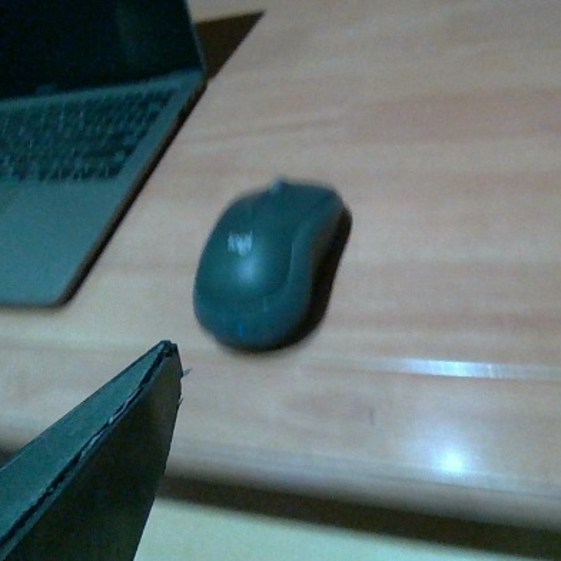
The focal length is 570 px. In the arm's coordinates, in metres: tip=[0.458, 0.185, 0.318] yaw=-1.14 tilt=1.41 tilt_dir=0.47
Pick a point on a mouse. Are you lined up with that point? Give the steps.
Mouse: at (266, 264)
Where the gripper would land if it went straight down: below the image
Error right in the image ≈ -0.064 m
Error up in the image ≈ 0.113 m
Image right, in the arm's axes = (cos(yaw), sin(yaw)) = (cos(-1.14), sin(-1.14)) = (0.418, -0.909)
Image up, in the arm's axes = (-sin(yaw), cos(yaw)) = (0.909, 0.418)
Move = error right × image right + error up × image up = -0.064 × (0.418, -0.909) + 0.113 × (0.909, 0.418) = (0.076, 0.105) m
Target = tip + move = (0.458, 0.185) + (0.076, 0.105) = (0.534, 0.290) m
Distance to move = √(0.076² + 0.105²) = 0.130 m
Lined up (within 0.02 m)? 0.130 ≥ 0.02, so no
